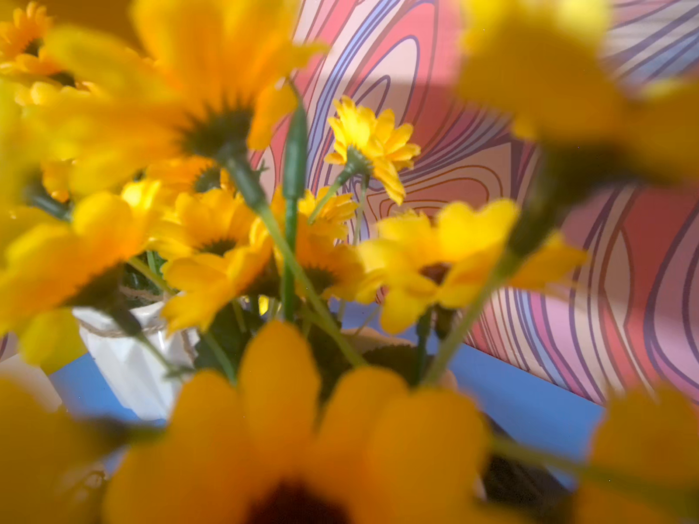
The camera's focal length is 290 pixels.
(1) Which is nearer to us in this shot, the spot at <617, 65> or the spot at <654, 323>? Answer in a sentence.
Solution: Looking at the spot at <617, 65> and the spot at <654, 323>, what sits nearer the lens is the spot at <617, 65>.
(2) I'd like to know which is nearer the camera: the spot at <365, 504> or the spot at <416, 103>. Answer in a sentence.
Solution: Depth-wise, of the spot at <365, 504> and the spot at <416, 103>, the nearer is the spot at <365, 504>.
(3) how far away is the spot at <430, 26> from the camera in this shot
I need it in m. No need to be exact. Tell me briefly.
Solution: The spot at <430, 26> is at a depth of 0.33 meters.
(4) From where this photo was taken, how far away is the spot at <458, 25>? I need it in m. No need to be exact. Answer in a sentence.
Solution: The distance between the camera and the spot at <458, 25> comes out to 0.32 meters.
